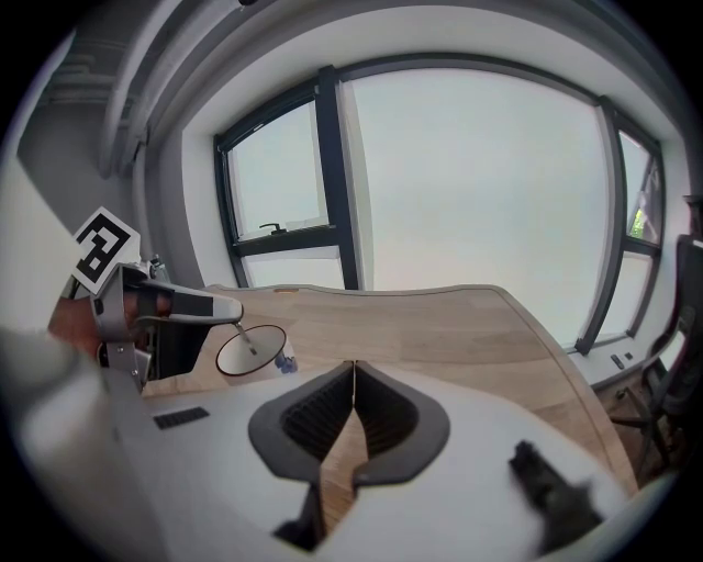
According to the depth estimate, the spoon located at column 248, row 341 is 17 centimetres from the camera.
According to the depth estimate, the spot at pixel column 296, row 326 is 35 centimetres from the camera.
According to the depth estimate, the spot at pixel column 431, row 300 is 38 centimetres from the camera.
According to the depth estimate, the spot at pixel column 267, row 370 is 13 centimetres from the camera.
